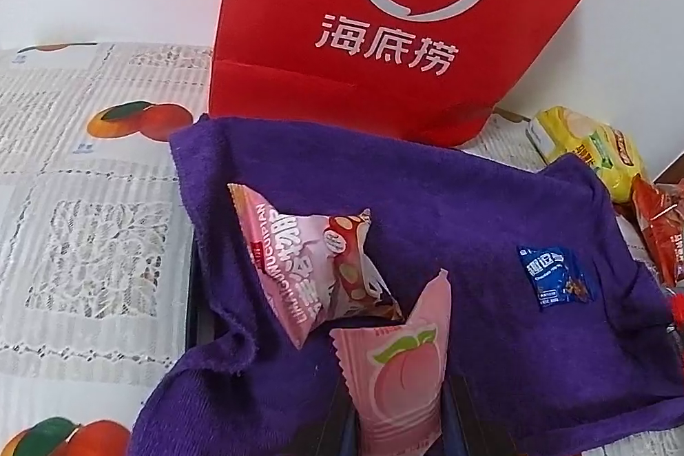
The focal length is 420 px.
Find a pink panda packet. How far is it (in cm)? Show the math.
Pixel: (311, 264)
Opposite edges: (256, 271), (365, 236)
Span in pixels = sqrt((365 - 256)^2 + (271 - 236)^2) = 114 px
Real span ≈ 5.0 cm
Depth = focal length * real span / span in pixels = 420 * 5.0 / 114 = 18.4 cm
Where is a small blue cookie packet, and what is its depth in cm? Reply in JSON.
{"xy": [554, 275], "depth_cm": 29.1}
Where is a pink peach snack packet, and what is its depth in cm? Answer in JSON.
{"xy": [401, 388], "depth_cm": 10.6}
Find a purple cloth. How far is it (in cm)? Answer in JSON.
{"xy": [441, 216], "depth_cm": 29.8}
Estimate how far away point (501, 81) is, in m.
0.291
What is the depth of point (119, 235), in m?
0.197
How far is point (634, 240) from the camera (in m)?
0.420
